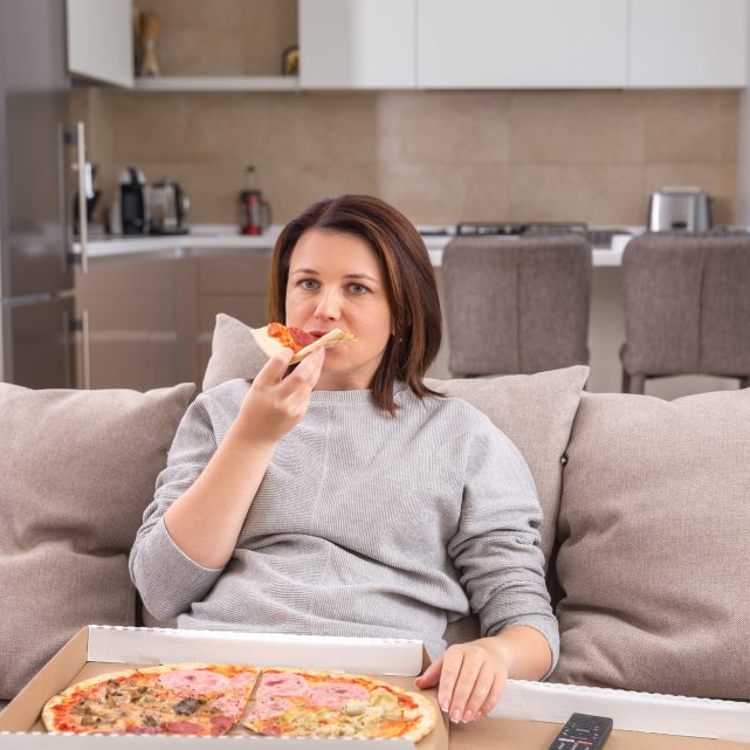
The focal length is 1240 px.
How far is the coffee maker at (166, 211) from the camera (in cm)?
550.4
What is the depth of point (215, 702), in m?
1.13
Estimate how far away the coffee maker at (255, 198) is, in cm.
562.5
